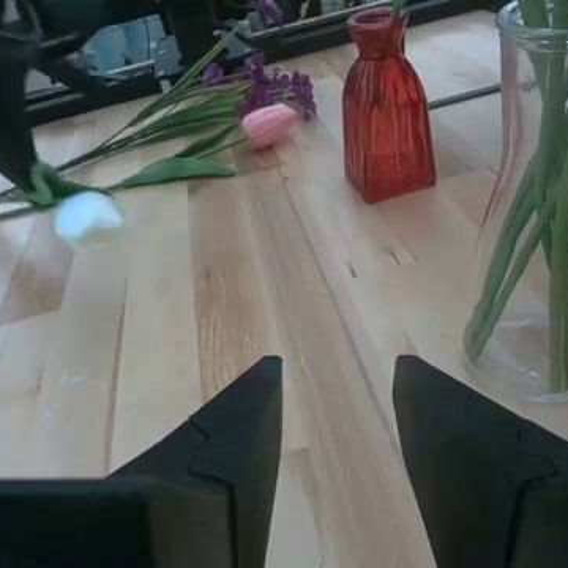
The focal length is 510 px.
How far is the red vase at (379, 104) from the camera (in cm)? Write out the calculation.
Actual size ≈ 5.4 cm
Edge pixels: (343, 109), (426, 99)
Size in the image = √((426 − 343)² + (109 − 99)²) = 84 px
Depth = focal length × actual size ÷ size in the image = 510 × 5.4 ÷ 84 = 32.8 cm
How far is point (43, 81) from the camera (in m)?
0.653
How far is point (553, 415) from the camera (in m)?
0.204
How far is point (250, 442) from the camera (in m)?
0.068
